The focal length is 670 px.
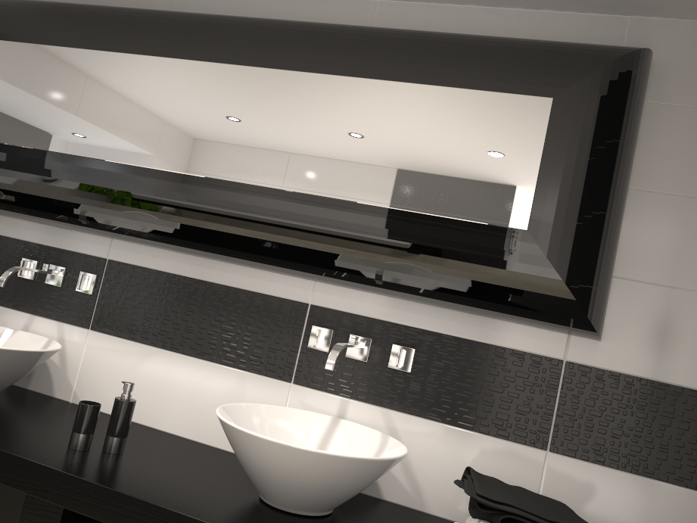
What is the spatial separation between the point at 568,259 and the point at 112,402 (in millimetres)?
1707

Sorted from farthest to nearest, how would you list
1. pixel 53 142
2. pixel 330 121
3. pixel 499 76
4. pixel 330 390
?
pixel 53 142
pixel 330 390
pixel 330 121
pixel 499 76

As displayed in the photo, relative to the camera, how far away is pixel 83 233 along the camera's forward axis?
2.65 metres

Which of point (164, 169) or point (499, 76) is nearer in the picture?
point (499, 76)

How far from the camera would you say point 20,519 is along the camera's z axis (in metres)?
1.79

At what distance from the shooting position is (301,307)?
233 cm

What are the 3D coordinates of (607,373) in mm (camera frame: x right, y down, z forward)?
(778, 336, 2011)

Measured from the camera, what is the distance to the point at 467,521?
6.38 ft

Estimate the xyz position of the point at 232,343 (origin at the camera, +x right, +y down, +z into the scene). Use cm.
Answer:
(-41, 29, 239)

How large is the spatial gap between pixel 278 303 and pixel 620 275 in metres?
1.13

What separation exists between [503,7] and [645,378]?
50.8 inches

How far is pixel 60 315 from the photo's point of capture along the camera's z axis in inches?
104

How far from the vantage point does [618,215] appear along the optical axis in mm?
1944

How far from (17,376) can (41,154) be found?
2.59ft

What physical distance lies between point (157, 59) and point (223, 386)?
1.17m

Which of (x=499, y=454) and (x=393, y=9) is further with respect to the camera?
(x=393, y=9)

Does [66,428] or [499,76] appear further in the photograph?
[66,428]

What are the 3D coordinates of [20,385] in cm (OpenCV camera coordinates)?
(-128, 48, 265)

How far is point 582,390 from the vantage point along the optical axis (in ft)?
6.64

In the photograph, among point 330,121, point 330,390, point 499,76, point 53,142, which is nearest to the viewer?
point 499,76

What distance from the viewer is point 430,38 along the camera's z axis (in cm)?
210

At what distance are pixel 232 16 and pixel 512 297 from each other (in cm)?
140

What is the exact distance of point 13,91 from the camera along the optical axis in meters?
2.52
